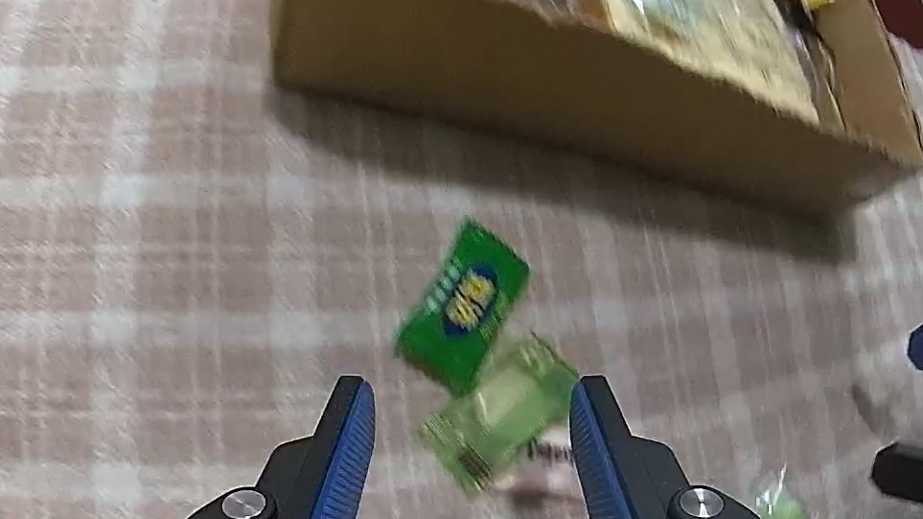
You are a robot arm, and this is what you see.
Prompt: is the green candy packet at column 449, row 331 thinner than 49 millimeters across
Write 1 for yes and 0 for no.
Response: 1

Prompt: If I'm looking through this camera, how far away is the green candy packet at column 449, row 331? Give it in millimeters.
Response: 156 millimeters

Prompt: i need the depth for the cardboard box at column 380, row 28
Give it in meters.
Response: 0.138 meters

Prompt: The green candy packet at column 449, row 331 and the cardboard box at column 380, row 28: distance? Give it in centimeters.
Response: 8.0 centimeters

